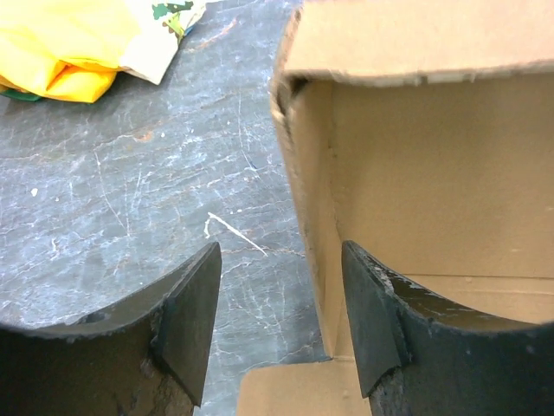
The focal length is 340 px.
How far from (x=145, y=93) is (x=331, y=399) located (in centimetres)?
37.6

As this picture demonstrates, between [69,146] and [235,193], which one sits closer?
[235,193]

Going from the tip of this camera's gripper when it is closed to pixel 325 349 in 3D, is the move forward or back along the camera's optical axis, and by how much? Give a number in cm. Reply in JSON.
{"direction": "forward", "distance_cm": 6.0}

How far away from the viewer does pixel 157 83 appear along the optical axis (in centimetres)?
39.3

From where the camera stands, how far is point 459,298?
0.218 m

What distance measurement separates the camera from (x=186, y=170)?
0.327 meters

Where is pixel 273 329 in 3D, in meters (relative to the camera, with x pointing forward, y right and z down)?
(0.234, -0.006, 0.085)

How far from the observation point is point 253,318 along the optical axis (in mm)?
240

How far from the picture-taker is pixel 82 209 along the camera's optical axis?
32.3 centimetres

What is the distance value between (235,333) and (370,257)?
0.149 metres

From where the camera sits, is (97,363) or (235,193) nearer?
(97,363)

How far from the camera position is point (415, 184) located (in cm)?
17.2

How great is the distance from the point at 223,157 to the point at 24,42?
0.752 ft

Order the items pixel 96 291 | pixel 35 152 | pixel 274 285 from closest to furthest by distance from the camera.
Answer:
pixel 274 285 → pixel 96 291 → pixel 35 152

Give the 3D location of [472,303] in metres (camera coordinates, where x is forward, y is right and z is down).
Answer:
(0.215, 0.122, 0.062)

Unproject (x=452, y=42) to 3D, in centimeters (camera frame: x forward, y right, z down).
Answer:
(8.4, 4.3, -4.1)

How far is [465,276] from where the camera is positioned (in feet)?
0.709

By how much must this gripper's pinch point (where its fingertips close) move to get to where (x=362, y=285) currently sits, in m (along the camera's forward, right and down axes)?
(-0.040, 0.028, 0.006)

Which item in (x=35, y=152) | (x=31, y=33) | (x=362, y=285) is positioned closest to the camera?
(x=362, y=285)

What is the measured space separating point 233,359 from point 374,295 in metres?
0.165

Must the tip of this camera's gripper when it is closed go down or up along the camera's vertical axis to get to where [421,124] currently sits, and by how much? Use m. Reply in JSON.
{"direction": "up", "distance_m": 0.056}

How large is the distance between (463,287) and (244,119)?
251mm

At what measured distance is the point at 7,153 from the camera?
0.387 metres

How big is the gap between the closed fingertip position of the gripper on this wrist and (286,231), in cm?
12.4

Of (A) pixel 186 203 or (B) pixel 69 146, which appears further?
(B) pixel 69 146

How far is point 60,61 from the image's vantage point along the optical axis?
1.125ft

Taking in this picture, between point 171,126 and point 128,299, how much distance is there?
1.003 feet
